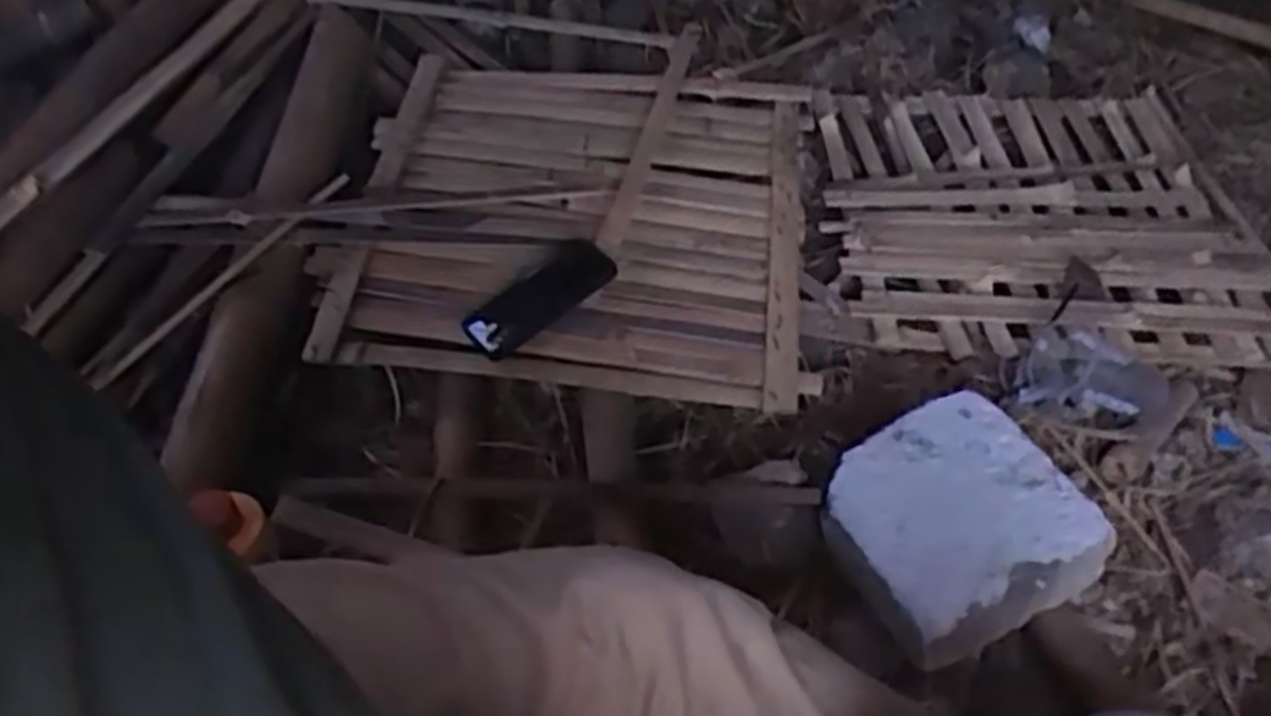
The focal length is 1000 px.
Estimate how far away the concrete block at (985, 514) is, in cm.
90.4
